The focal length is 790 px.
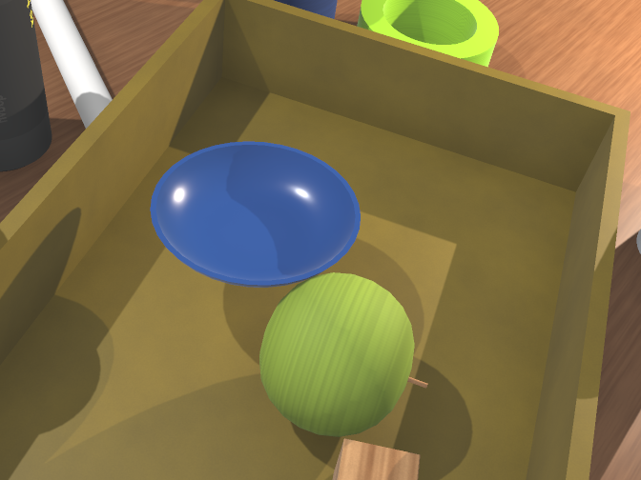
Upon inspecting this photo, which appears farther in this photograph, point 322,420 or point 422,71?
point 422,71

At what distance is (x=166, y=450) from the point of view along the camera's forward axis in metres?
0.403

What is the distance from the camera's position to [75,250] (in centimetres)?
46.6

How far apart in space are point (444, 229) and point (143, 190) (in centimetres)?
20.2

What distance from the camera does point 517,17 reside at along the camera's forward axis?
73.7cm

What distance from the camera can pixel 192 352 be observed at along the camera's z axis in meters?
0.444

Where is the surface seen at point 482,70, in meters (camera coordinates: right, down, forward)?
(0.110, -0.115, 0.539)

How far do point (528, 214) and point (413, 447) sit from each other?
208mm

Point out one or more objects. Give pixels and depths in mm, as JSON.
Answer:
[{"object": "bowl", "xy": [255, 213], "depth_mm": 452}]

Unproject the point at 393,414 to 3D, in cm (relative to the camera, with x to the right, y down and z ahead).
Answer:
(4.0, 9.6, 43.3)

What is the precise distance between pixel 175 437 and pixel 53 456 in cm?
5.9

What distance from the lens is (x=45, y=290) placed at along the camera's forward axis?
44.5cm

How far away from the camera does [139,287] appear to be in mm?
470

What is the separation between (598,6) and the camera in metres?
0.772

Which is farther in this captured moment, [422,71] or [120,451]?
[422,71]

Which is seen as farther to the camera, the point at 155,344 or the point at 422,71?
the point at 422,71

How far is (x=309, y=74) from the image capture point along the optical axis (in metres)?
0.585

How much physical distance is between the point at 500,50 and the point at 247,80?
23.6cm
